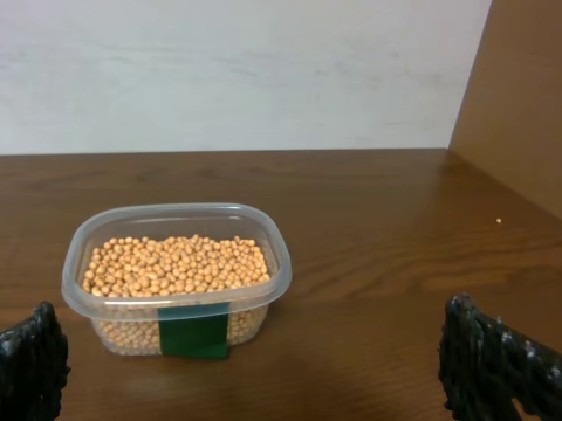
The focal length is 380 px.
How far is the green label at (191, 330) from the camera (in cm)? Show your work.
True span ≈ 4.5 cm
Edges: (159, 330), (226, 330)
Span in pixels = 226 - 159 = 67 px
Depth = focal length × true span / span in pixels = 380 × 4.5 / 67 = 25.5 cm
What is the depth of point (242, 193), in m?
0.504
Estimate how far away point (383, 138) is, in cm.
66.4
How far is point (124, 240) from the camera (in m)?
0.305
